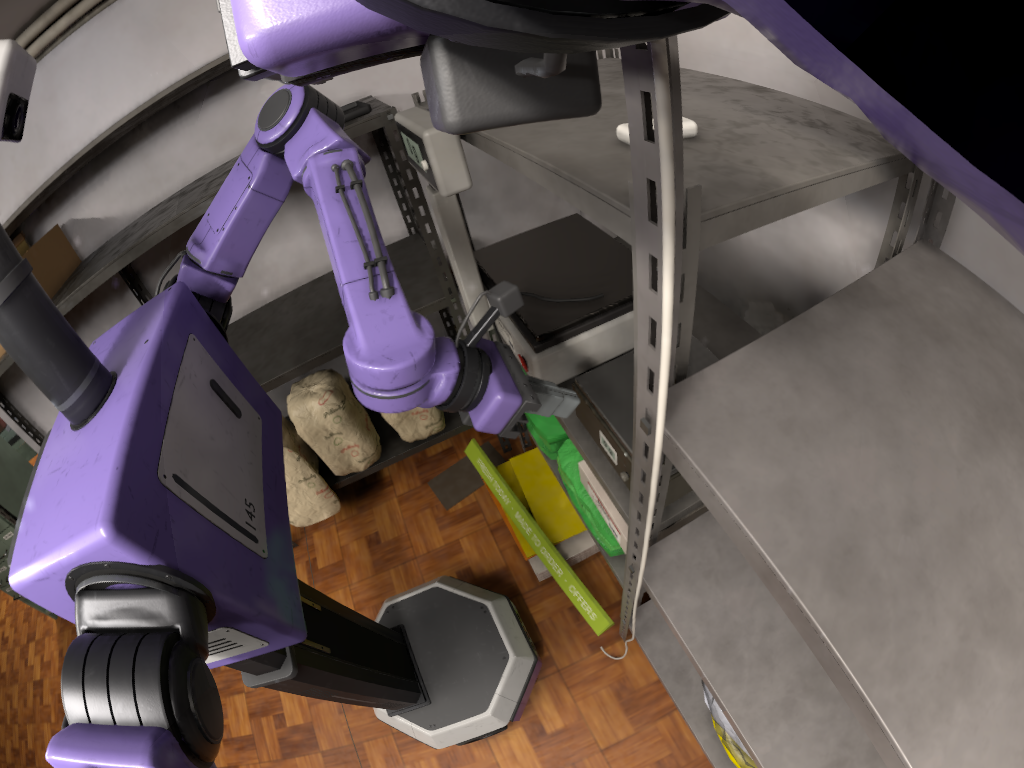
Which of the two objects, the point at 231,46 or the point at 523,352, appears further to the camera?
the point at 523,352

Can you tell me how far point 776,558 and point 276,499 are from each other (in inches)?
18.84

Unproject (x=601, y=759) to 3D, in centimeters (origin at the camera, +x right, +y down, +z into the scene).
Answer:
(25.7, 107.7, 94.7)

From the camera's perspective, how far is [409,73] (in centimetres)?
115.7

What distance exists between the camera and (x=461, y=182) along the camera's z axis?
613 millimetres

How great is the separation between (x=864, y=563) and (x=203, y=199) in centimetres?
118.8

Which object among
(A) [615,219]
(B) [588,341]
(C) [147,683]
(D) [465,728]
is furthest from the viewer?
(D) [465,728]

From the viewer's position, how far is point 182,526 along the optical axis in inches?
10.06

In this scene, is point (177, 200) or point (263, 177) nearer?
point (263, 177)

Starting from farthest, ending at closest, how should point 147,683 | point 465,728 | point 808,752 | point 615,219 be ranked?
point 465,728 → point 808,752 → point 615,219 → point 147,683

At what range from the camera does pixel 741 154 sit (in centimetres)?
35.5

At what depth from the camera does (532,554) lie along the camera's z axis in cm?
134.6

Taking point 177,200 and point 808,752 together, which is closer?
point 808,752

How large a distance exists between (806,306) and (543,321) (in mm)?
616

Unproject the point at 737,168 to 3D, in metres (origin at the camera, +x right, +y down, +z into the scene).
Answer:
(0.202, -0.193, 0.333)

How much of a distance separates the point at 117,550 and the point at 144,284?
151.8cm

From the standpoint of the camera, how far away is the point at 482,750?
102.2cm

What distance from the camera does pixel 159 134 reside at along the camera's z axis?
919mm

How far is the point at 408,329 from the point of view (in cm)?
36.3

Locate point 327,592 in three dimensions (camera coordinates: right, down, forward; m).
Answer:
(-0.697, 0.788, 1.466)

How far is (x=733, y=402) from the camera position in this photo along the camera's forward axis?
0.353m

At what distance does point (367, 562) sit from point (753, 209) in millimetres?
1645

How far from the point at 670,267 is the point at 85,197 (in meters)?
1.710
